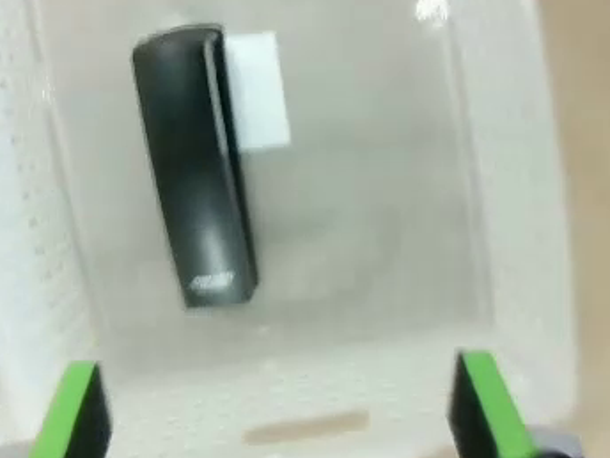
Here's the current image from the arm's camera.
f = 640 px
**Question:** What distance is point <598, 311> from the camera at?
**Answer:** 308 mm

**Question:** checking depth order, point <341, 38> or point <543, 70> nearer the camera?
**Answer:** point <543, 70>

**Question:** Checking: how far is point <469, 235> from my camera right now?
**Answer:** 294 mm

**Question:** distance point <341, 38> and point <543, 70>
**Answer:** 99 mm

